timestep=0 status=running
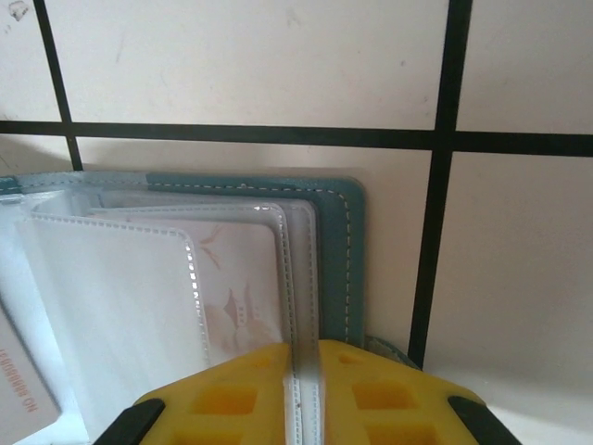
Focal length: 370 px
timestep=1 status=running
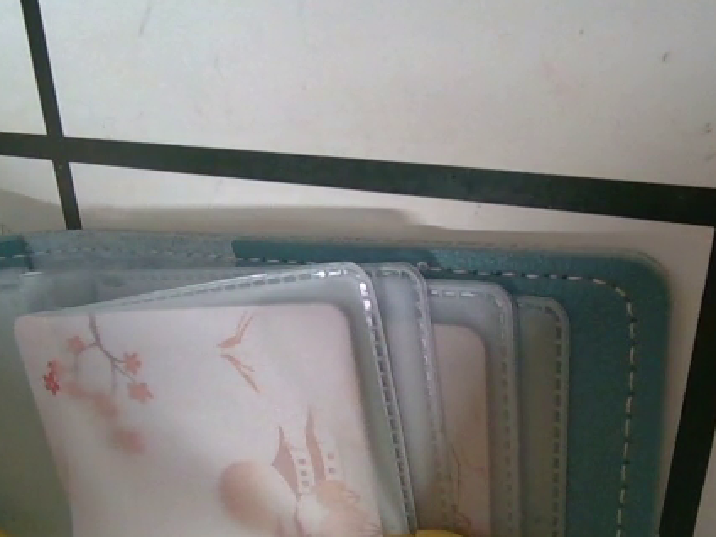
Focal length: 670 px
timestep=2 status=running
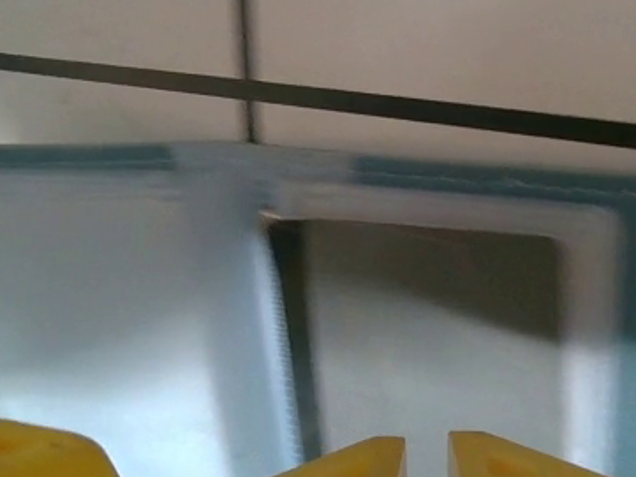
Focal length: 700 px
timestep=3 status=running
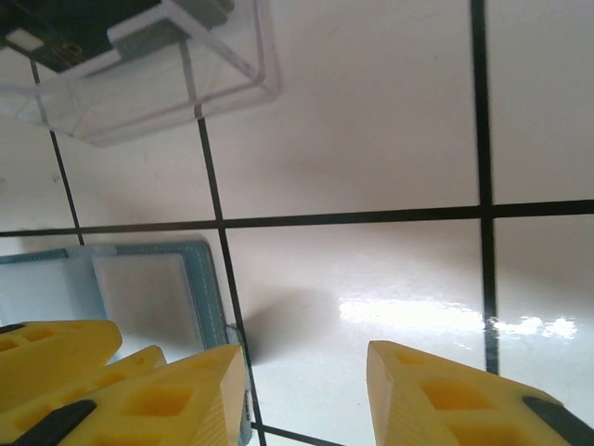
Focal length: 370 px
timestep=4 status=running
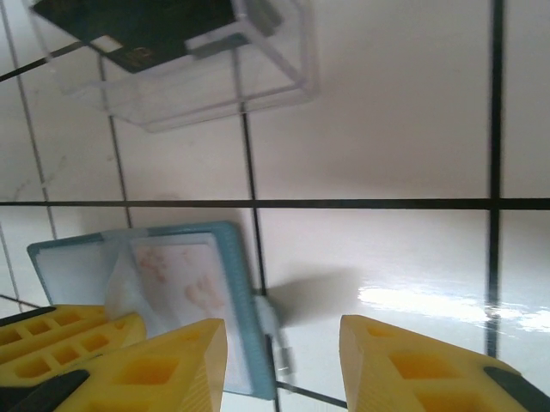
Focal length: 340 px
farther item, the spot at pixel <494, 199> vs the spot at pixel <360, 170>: the spot at pixel <360, 170>
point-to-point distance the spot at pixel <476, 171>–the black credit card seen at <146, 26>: 13.7 cm
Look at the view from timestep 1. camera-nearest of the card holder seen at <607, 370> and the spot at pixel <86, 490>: the card holder seen at <607, 370>
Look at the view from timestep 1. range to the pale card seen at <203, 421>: 9.4 cm
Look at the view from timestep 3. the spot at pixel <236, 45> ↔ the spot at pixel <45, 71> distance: 11.7 cm
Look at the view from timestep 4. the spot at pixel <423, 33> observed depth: 11.5 cm
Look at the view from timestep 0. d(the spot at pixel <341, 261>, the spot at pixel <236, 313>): 2.9 cm
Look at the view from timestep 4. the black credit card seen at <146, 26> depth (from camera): 13.5 cm
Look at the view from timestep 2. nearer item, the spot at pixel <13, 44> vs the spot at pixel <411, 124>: the spot at pixel <411, 124>
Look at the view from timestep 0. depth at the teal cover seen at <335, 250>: 8.3 cm
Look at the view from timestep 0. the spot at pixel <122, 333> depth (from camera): 10.2 cm
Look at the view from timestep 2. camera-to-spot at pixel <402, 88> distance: 11.7 cm
